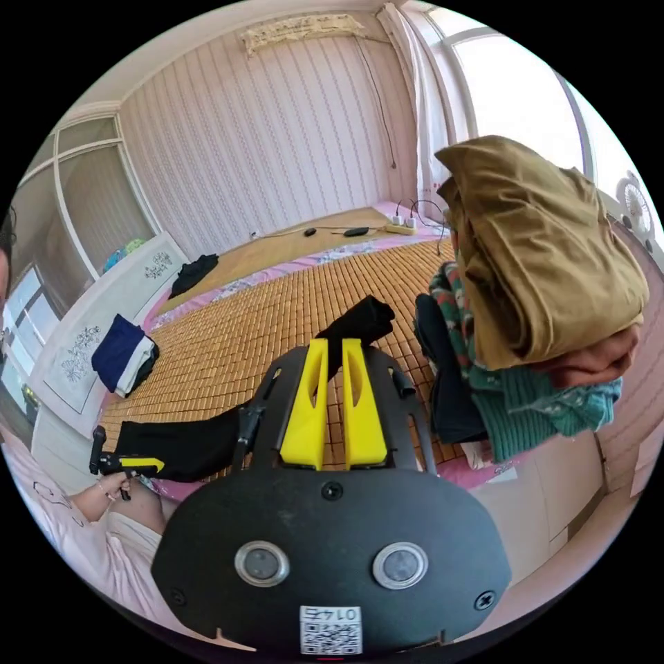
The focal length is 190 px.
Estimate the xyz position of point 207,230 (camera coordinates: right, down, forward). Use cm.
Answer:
(-119.1, -101.9, 146.2)

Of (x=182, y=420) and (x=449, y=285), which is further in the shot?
(x=182, y=420)

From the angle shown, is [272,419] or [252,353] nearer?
[272,419]

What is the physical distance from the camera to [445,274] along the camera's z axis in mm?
294

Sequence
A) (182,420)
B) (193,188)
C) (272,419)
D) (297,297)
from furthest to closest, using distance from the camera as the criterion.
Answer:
(193,188), (297,297), (182,420), (272,419)

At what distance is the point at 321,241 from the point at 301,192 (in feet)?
2.469

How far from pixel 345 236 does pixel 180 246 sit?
67.67 inches

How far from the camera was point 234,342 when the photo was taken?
644 millimetres

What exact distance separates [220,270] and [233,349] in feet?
3.349

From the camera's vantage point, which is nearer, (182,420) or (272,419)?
(272,419)

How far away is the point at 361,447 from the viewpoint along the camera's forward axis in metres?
0.061

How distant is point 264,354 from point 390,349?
1.184 ft

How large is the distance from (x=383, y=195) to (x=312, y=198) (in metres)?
0.639

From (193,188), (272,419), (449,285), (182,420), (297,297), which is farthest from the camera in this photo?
(193,188)

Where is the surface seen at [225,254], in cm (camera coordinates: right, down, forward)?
(-103.4, -80.1, 160.1)

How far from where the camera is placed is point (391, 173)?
4.300 feet

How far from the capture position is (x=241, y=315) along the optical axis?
755 mm

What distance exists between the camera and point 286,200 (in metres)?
1.416

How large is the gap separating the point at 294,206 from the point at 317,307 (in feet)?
4.462

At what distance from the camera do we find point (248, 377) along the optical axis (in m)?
0.517

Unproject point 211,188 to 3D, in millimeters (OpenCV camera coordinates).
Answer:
(-1059, -1298, 1193)

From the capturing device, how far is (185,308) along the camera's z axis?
1026mm

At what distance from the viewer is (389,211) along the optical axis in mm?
1252
